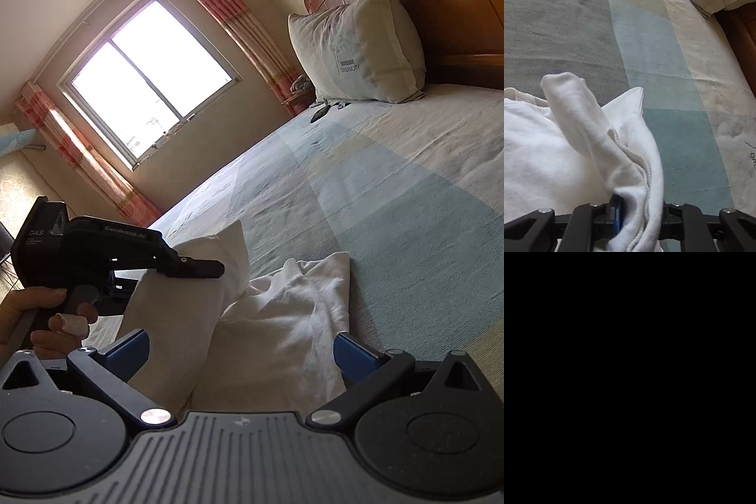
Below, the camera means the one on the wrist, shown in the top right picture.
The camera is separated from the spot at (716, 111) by 456 millimetres.
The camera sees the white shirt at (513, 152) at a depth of 162 millimetres.
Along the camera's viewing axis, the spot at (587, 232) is 76 millimetres out.
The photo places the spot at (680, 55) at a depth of 463 millimetres.
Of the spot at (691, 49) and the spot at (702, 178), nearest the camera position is the spot at (702, 178).
